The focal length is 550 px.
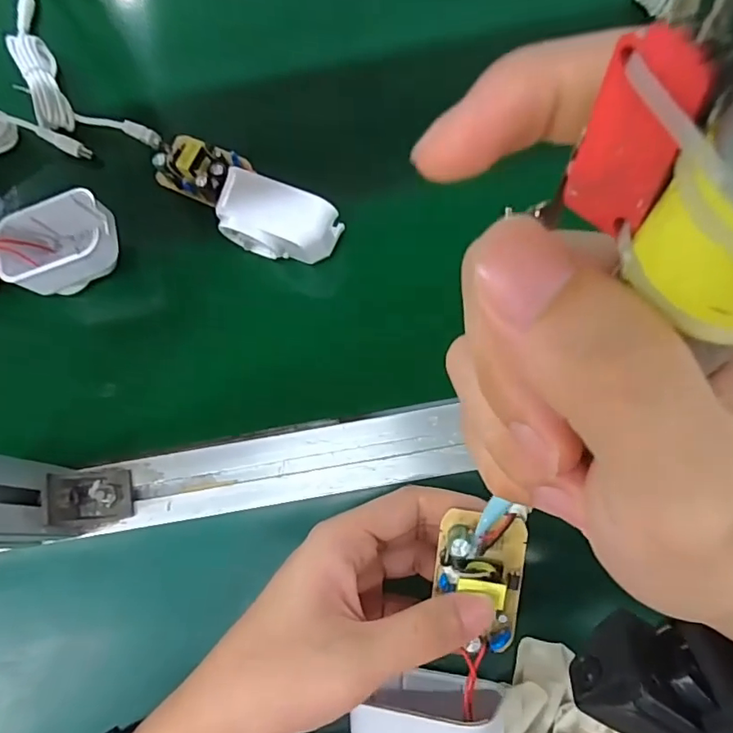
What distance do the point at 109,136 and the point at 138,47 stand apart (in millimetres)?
213

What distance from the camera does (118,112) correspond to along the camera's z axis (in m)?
0.571

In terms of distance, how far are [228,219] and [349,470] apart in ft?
0.537

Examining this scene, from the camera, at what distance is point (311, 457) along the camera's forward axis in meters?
0.320

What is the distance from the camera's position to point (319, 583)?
21.4 centimetres

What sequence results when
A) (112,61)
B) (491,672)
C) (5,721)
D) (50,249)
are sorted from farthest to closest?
1. (112,61)
2. (50,249)
3. (5,721)
4. (491,672)

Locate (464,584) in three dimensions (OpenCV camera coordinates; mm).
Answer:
(41, 90, 214)

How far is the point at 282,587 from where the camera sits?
21.7 cm

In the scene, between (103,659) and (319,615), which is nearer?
(319,615)

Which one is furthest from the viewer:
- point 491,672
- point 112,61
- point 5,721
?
point 112,61

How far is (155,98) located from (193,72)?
4.7 cm

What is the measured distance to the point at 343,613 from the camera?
209mm

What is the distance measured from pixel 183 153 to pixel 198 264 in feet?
0.256

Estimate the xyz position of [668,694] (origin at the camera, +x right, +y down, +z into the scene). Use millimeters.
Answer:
(87, 95, 145)

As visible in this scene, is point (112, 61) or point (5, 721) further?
point (112, 61)

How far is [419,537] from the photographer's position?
25.6 cm

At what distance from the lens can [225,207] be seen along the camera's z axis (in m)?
0.334

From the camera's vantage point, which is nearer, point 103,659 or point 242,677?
point 242,677

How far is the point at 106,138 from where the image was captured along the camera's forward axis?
39.7cm

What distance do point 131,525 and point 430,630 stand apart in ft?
0.657

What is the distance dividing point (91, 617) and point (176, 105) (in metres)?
0.498

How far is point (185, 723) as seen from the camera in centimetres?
20.2

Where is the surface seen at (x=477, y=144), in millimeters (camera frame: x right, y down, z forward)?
(21, -40, 103)
